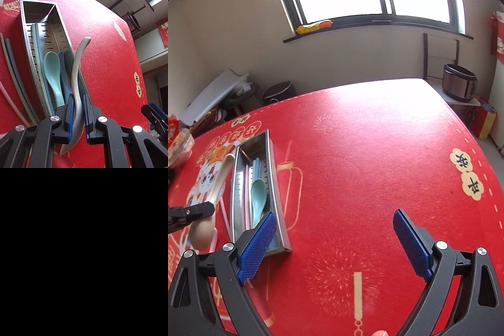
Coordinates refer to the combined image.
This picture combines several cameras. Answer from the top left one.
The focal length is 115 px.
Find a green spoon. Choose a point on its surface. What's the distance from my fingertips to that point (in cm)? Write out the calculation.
Where the fingertips would meet: at (77, 97), depth ≈ 13.1 cm
Green spoon: at (52, 70), depth ≈ 21.6 cm
Ahead = object depth − fingertip depth = 21.6 − 13.1 = 8.5 cm
Right of the fingertips ≈ -4.9 cm
Down from the fingertips ≈ -2.9 cm
Distance = √(ahead² + right² + down²) = √(8.5² + (-4.9)² + (-2.9)²) = 10.2 cm
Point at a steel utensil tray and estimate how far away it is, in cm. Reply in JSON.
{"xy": [40, 6], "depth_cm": 23.3}
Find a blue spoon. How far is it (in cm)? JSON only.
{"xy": [63, 72], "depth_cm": 23.4}
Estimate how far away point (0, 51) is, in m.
0.177
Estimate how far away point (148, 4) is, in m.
1.181
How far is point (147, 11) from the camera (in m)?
1.314
